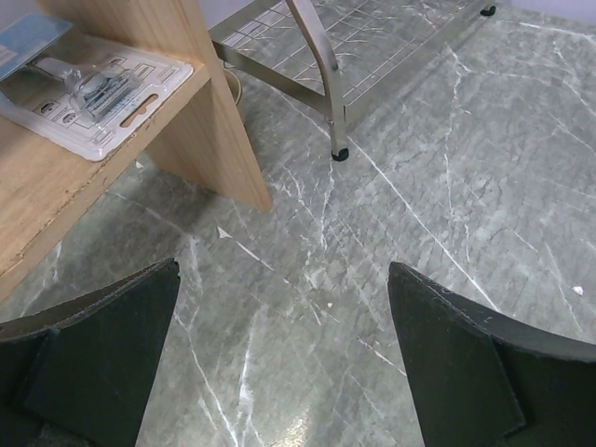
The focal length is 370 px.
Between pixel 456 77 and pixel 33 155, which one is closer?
pixel 33 155

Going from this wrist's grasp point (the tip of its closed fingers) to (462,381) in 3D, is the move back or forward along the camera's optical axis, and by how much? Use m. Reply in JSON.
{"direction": "back", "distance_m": 0.067}

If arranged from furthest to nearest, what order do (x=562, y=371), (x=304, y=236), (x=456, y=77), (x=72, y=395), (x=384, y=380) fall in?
(x=456, y=77) → (x=304, y=236) → (x=384, y=380) → (x=72, y=395) → (x=562, y=371)

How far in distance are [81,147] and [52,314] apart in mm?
195

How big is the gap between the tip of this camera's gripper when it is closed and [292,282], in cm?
26.0

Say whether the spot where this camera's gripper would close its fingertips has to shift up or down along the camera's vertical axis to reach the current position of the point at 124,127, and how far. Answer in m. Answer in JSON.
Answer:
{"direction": "up", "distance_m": 0.086}

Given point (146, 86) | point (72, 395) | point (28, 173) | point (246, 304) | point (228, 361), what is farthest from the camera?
point (246, 304)

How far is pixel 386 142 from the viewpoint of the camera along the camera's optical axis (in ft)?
1.604

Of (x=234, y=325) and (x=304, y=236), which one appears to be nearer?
(x=234, y=325)

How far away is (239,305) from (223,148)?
0.170 metres

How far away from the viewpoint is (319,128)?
521mm

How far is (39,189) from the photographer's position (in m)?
0.235

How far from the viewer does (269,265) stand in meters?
0.421

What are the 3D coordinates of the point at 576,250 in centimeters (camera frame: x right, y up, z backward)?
(29.1, -2.5, -37.4)

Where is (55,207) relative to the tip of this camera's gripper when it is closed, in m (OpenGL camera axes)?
(-0.144, 0.029, -0.075)

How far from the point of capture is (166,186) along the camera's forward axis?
51.1 centimetres

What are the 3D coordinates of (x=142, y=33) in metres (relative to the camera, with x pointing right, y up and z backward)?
(-0.122, 0.153, -0.286)

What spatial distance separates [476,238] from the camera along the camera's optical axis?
39.7cm

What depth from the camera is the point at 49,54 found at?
307 mm

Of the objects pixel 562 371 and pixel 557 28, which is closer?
pixel 562 371

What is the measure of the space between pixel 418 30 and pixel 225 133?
0.442 meters

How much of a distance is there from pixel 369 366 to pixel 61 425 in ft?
1.018

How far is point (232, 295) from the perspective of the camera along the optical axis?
40.9 centimetres

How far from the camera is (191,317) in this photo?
0.403 meters

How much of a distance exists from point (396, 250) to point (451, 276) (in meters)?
0.063

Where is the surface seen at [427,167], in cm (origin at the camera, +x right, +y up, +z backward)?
(16.5, 7.4, -45.7)

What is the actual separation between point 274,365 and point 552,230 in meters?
0.328
